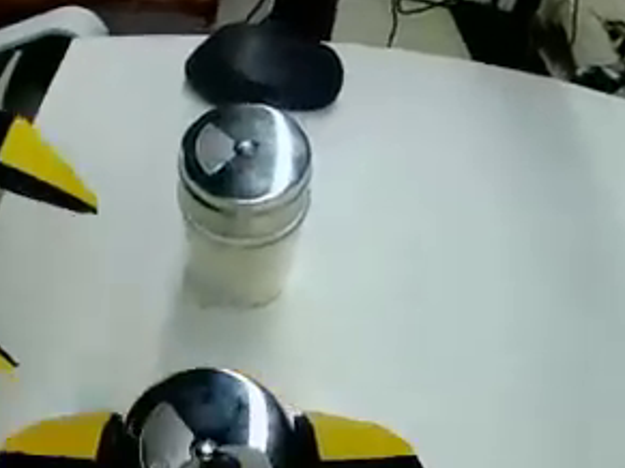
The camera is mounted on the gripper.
What is the distance between the camera and the black mouse @ column 263, row 65 (cm)? 26.5 cm.
Could you estimate how far the point at column 222, row 93 is from the camera (cm)? 26.6 cm.
Who's farther from the camera here, the point at column 28, row 353 or the point at column 426, row 172? The point at column 426, row 172.
Which one's further back, the point at column 477, row 245 or the point at column 215, row 9? The point at column 215, row 9.
How distant is the point at column 28, row 353 from the black mouse @ column 263, row 65 (cm)? 21.2 cm.
dist the point at column 355, row 11 to the point at column 477, row 245 (cm)? 169.7 cm.
